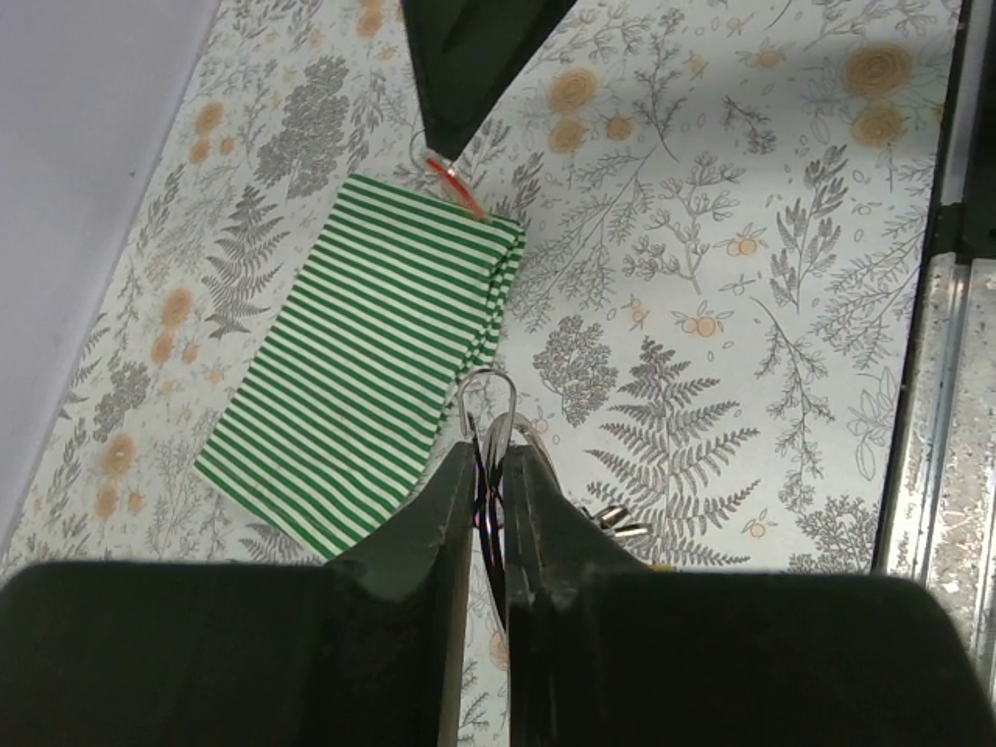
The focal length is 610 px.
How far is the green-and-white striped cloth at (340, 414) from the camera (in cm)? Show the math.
True size ≈ 26.1 cm
Edge pixels: (280, 528), (452, 205)
Size in pixels = √((452 − 280)² + (528 − 205)²) = 366 px
Distance from the camera = focal length × true size ÷ size in pixels = 610 × 26.1 ÷ 366 = 43.5 cm
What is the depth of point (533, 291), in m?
0.43
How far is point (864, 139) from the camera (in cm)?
36.9
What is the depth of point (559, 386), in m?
0.40
